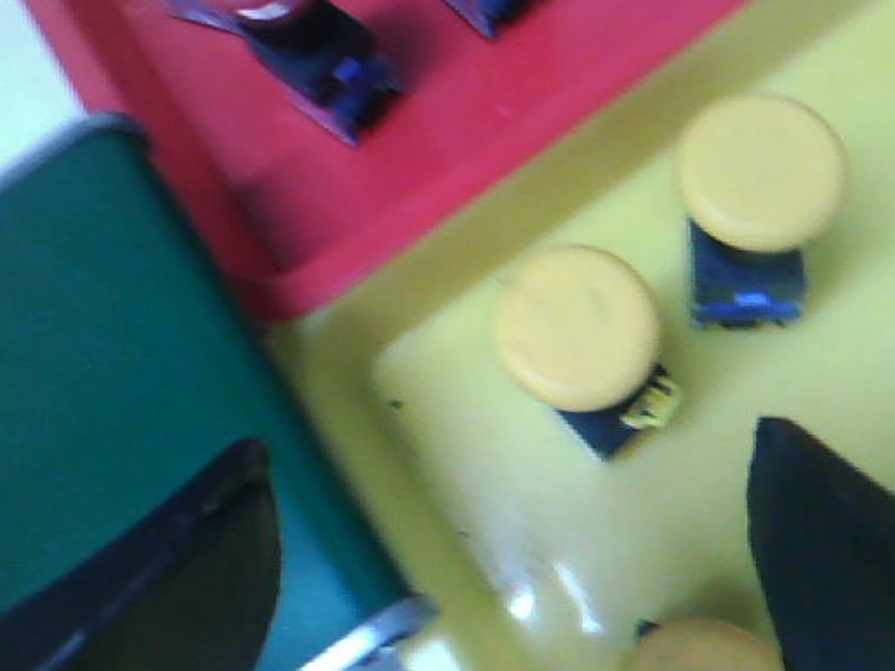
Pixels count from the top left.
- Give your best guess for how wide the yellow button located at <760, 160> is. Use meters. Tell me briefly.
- The physical width of the yellow button located at <760, 160> comes out to 0.036 meters.
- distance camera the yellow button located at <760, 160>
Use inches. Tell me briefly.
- The yellow button located at <760, 160> lies at roughly 7.7 inches from the camera.
